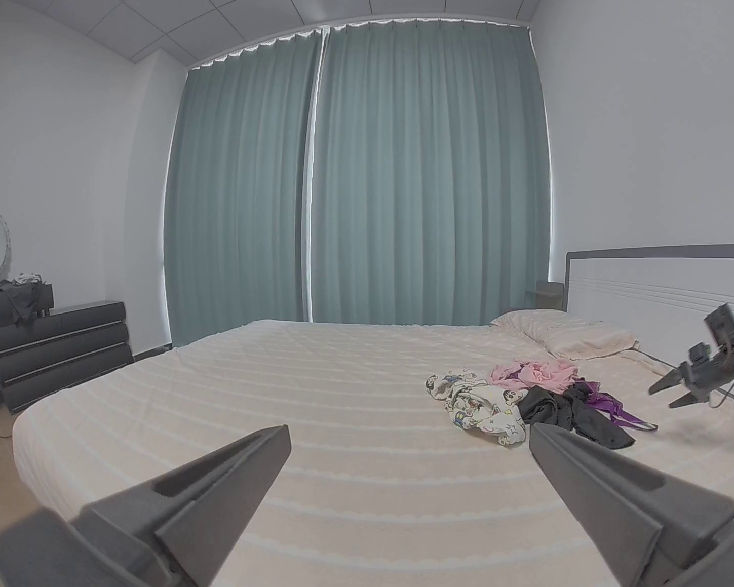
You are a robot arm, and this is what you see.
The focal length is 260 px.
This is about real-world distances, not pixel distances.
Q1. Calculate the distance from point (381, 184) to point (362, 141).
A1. Around 1.2ft.

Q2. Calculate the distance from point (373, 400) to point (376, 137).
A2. Around 6.0ft.

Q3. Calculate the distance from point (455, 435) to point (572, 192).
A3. Around 5.3ft.

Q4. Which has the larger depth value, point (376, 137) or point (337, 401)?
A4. It's point (376, 137).

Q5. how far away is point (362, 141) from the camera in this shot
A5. Looks like 5.9ft.

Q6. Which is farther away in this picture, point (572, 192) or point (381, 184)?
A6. Point (381, 184) lies farther out.

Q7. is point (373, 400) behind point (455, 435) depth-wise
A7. yes

